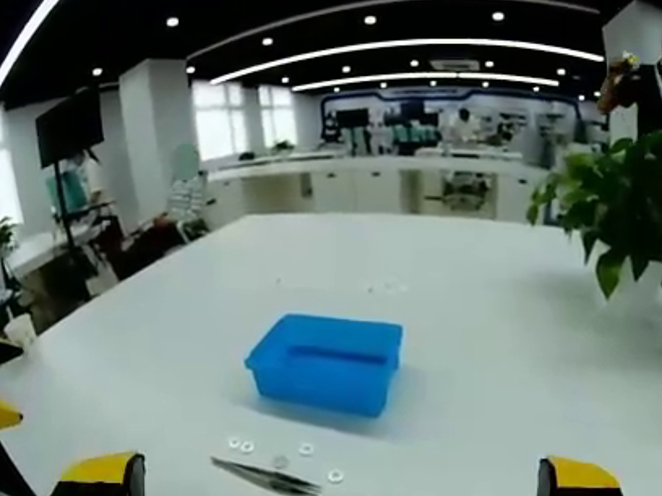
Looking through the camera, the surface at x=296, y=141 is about 600.2 centimetres away.
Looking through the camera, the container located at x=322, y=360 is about 43.7 centimetres away.
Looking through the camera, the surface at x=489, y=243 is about 82.5 centimetres away.
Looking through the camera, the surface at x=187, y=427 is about 33.4 centimetres away.
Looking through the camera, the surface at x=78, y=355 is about 48.6 centimetres away.
